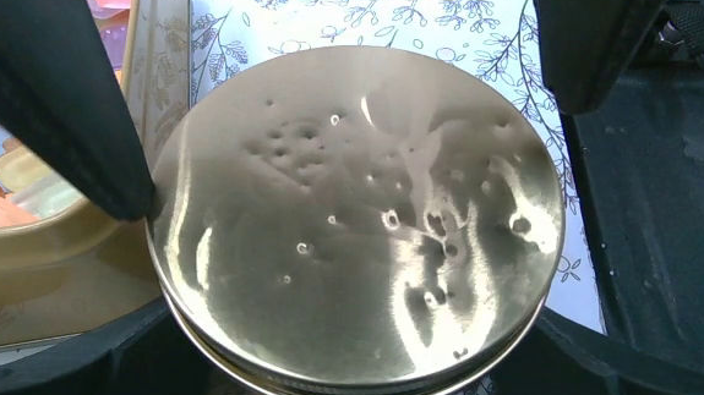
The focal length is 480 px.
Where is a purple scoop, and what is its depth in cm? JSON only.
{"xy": [113, 36], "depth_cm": 19.5}
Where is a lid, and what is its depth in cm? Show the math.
Pixel: (358, 225)
Endpoints: (153, 220), (562, 220)
Apparent size = 562 - 153 = 409 px
Actual size ≈ 7.6 cm
Depth = focal length * actual size / apparent size = 480 * 7.6 / 409 = 8.9 cm
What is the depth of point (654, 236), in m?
0.17
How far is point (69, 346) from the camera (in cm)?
9.0
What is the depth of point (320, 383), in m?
0.07
